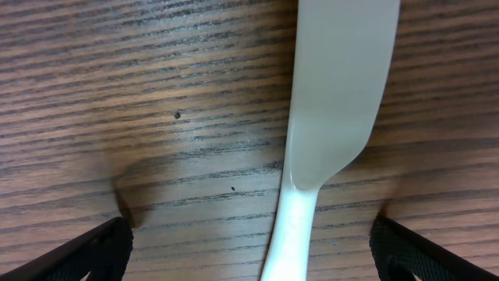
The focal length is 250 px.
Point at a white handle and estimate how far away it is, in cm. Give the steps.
Position in the image: (284, 268)
Edges: (275, 227), (310, 235)
Size in pixels = √((310 − 275)² + (235 − 227)²) = 36 px
Physical size ≈ 1.4 cm
Depth = focal length × physical size / size in pixels = 250 × 1.4 / 36 = 9.7 cm
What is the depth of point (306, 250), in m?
0.102
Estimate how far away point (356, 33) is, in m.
0.058
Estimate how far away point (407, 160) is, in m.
0.078
